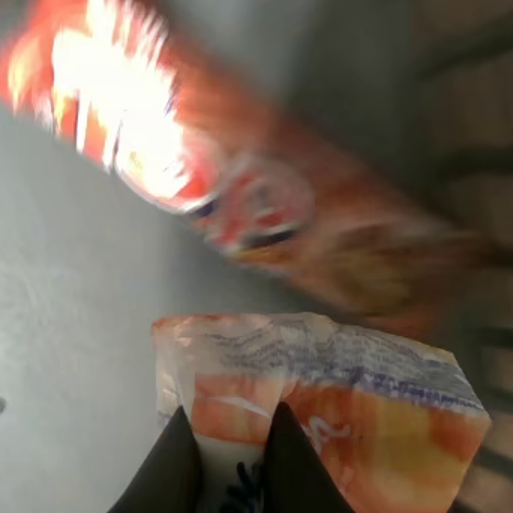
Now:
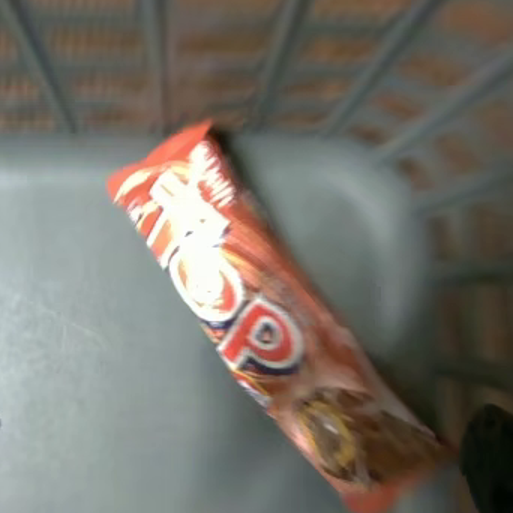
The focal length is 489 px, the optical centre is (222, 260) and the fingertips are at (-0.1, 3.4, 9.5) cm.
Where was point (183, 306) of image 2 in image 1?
[148, 201]
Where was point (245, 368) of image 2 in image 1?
[246, 247]
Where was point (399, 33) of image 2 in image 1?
out of view
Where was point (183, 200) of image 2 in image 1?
[99, 64]
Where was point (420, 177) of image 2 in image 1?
out of view
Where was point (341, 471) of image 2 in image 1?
[382, 309]
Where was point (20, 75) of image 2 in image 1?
out of view
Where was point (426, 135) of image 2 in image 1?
out of view
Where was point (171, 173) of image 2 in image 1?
[68, 28]
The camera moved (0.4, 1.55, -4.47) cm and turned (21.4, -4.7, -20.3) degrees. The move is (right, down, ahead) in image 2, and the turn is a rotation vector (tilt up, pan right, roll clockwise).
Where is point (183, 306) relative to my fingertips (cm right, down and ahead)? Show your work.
Match in image 1: (148, 201)
Lens distortion: small
With the camera's turn undone = (148, 201) rotated by (-21.4, 4.7, 20.3) degrees = (180, 367)
Shift in y = 367 − 306 = 61 px
Pixels from centre = 367 − 260 = 107 px
Depth = (focal length × move down − pixels from centre × move ahead) / shift = (489 × 1.55 − 107 × (-4.47)) / 61 = (757.95 − (-478.29)) / 61 = 1236.24 / 61 = 20.3 cm
Right of the camera = (x − centre x) × depth / focal length = (183 − 222) × 20.3 / 489 = -1.6 cm
Down from the camera = (y − centre y) × depth / focal length = (306 − 260) × 20.3 / 489 = 1.9 cm
Offset = (right, down, depth) − fingertips = (-1.6, 1.9, 20.3) − (-0.1, 3.4, 9.5) = (-1.5, -1.5, 10.8) cm
If I closed now, would that point be between the fingertips? no
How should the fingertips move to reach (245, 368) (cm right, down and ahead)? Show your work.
Match in image 1: (246, 247)
Lens distortion: small
With the camera's turn undone = (246, 247) rotated by (-21.4, 4.7, 20.3) degrees = (258, 451)
Shift in y = 451 − 368 = 83 px
Pixels from centre = 451 − 260 = 191 px
Depth = (focal length × move down − pixels from centre × move ahead) / shift = (489 × 1.55 − 191 × (-4.47)) / 83 = (757.95 − (-853.77)) / 83 = 1611.72 / 83 = 19.4 cm
Right of the camera = (x − centre x) × depth / focal length = (245 − 222) × 19.4 / 489 = 0.9 cm
Down from the camera = (y − centre y) × depth / focal length = (368 − 260) × 19.4 / 489 = 4.3 cm
Offset = (right, down, depth) − fingertips = (0.9, 4.3, 19.4) − (-0.1, 3.4, 9.5) = (1.0, 0.9, 9.9) cm
If I closed now, would that point be between the fingertips? no
